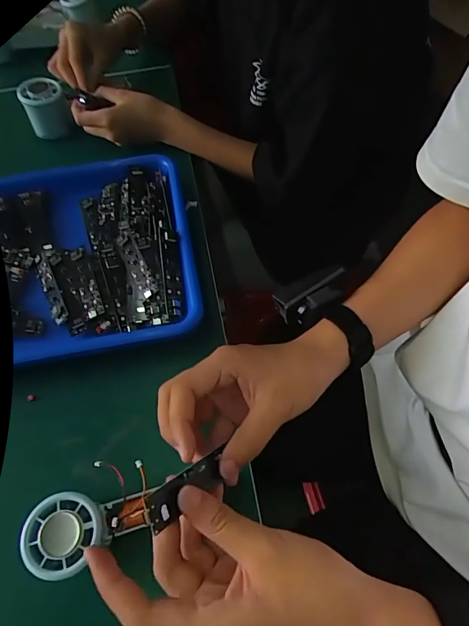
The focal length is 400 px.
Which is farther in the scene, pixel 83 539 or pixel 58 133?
pixel 58 133

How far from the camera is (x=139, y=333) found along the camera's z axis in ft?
1.309

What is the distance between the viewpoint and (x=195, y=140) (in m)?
0.542

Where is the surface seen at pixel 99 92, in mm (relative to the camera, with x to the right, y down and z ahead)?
(-176, -287, 525)

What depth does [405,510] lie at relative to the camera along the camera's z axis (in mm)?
451

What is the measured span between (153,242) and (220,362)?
0.197 metres

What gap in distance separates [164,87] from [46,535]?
2.181 feet

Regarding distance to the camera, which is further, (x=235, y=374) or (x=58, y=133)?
(x=58, y=133)

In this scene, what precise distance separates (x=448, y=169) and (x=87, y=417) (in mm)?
391

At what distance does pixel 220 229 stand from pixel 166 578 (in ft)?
1.750

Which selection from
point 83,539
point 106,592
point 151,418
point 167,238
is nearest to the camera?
point 106,592

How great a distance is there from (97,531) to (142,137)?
468mm

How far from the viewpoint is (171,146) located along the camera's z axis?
0.556m

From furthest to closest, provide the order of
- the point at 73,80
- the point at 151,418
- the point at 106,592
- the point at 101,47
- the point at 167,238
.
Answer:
the point at 101,47 > the point at 73,80 > the point at 167,238 > the point at 151,418 > the point at 106,592

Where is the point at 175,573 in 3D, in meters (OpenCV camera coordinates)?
(-0.037, 0.163, 0.252)

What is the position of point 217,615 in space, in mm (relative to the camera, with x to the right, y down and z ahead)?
(-9, 167, 222)

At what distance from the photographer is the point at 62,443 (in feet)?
1.258

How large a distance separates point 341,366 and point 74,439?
0.847 ft

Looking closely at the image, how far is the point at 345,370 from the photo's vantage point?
0.351 metres

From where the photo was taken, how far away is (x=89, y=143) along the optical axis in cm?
58.6

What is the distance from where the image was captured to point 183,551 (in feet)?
0.871

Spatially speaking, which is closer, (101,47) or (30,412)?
(30,412)

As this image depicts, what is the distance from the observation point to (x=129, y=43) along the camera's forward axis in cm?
62.1
